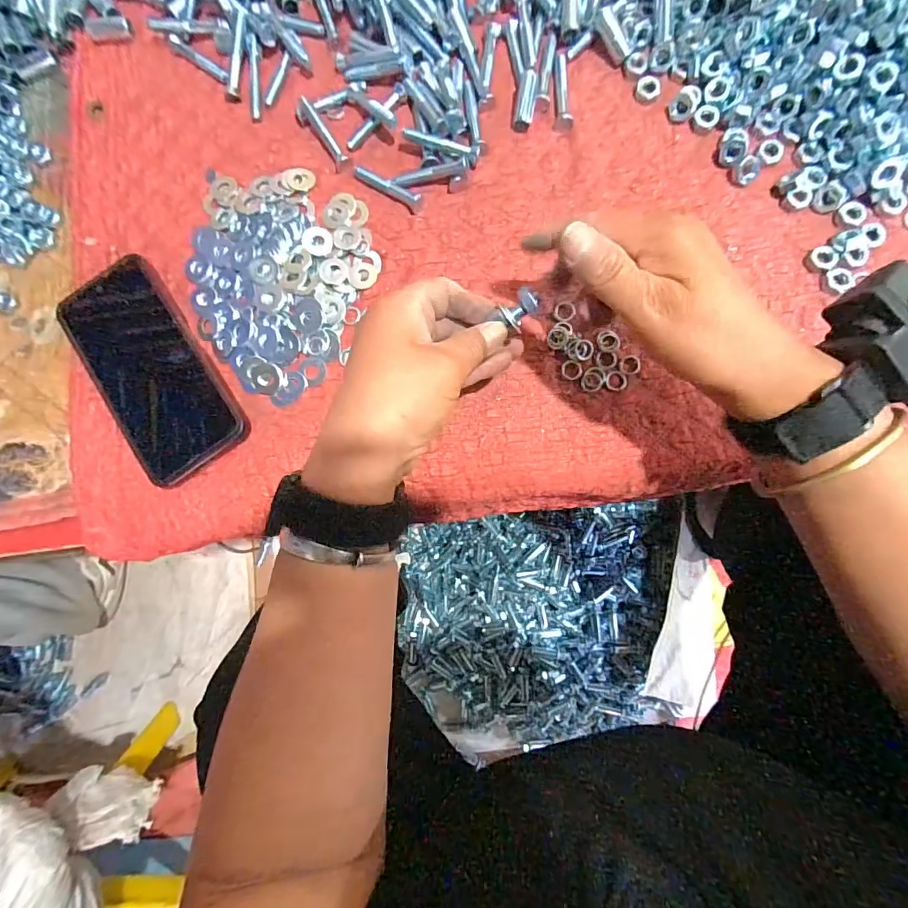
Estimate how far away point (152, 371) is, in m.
0.321
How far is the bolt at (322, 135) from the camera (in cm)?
34.3
